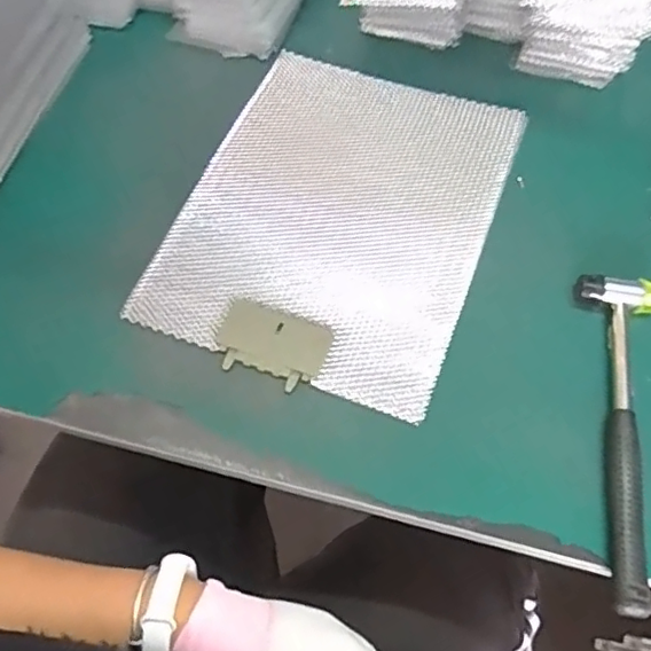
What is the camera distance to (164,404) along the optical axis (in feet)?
1.611

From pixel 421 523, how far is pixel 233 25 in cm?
49.7

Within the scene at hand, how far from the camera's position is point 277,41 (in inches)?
25.86

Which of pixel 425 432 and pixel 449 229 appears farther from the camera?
pixel 449 229

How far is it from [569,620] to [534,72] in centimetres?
77.3

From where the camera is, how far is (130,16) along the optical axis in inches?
27.51

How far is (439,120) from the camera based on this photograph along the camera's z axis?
2.002 feet

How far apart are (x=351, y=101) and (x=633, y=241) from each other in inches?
11.10

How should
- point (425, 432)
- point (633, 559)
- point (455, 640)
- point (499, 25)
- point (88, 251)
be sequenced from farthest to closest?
1. point (88, 251)
2. point (499, 25)
3. point (455, 640)
4. point (425, 432)
5. point (633, 559)

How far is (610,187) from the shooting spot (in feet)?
1.867

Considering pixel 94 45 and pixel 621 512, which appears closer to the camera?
pixel 621 512

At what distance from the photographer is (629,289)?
1.637 feet

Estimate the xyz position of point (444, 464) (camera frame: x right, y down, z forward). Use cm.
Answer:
(8.4, 9.8, 45.8)

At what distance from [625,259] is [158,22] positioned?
20.62 inches

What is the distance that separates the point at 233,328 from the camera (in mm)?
507

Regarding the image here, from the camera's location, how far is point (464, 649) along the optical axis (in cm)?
54.6

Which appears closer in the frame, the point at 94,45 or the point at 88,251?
the point at 94,45

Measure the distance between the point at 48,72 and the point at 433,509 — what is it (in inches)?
21.69

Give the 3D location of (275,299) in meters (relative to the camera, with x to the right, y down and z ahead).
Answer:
(-0.040, -0.021, 0.524)

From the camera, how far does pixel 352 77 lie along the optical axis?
0.644 m

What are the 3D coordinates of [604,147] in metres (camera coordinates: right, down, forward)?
(0.255, -0.163, 0.593)

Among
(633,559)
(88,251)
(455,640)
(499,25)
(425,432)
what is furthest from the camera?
(88,251)

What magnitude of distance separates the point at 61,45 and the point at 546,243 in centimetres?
51.4
